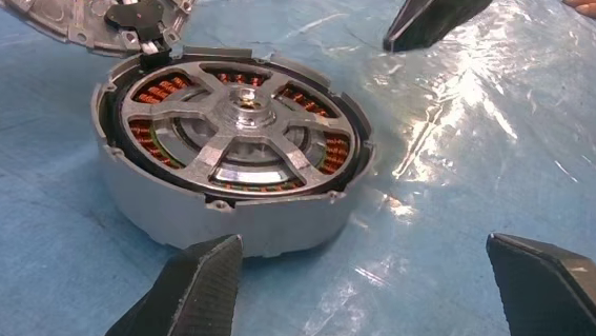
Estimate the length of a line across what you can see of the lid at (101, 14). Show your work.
Real span ~ 5.9 cm
Opposite edges: (13, 14), (189, 14)
Span in the image = 189 - 13 = 176 px
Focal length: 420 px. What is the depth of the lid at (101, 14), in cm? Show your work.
Depth = focal length * real span / span in the image = 420 * 5.9 / 176 = 14.1 cm
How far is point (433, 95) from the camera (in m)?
0.262
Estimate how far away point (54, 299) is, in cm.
11.3
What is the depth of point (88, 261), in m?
0.123
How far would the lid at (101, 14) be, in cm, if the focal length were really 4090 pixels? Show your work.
Depth = focal length * real span / span in the image = 4090 * 5.9 / 176 = 137.1 cm
